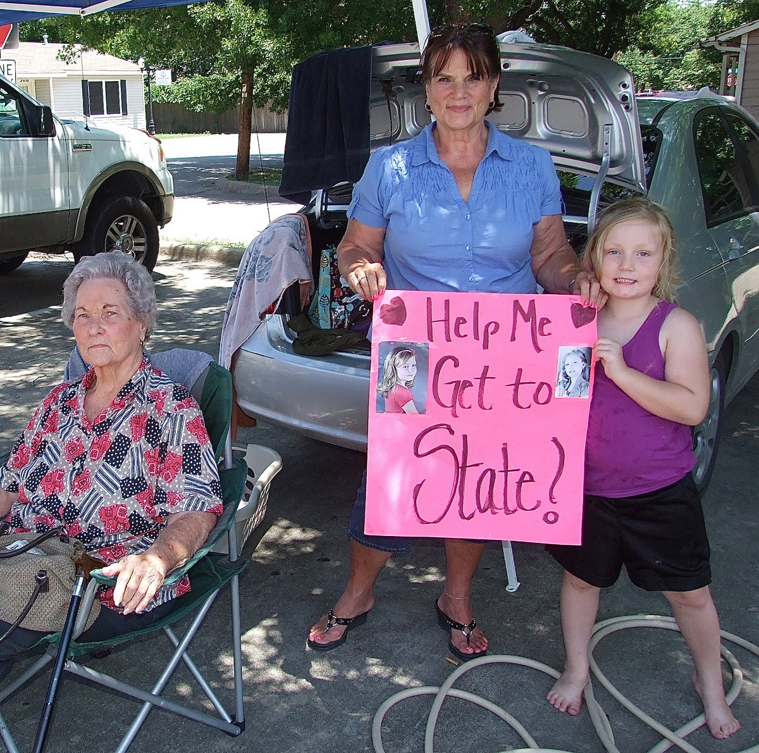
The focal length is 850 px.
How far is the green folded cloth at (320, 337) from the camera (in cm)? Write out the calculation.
Edges: (288, 320), (360, 342)
Actual size: about 31.4 cm
Size in the image = sqrt((360 - 288)^2 + (342 - 320)^2) = 75 px
Depth = focal length * actual size / size in the image = 850 * 31.4 / 75 = 355.9 cm
